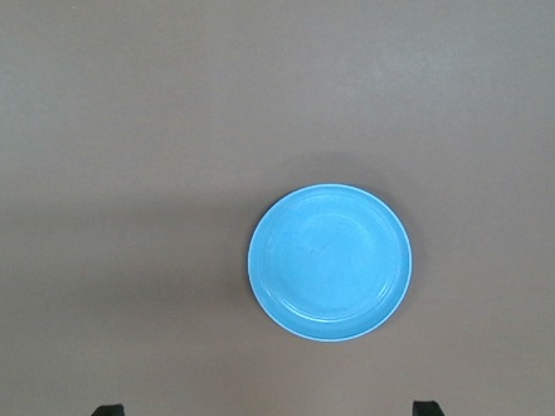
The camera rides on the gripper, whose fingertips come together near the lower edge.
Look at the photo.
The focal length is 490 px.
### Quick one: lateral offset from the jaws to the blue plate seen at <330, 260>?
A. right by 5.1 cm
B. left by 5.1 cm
A.

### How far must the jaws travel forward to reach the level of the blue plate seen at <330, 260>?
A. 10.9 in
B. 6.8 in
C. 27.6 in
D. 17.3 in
D.

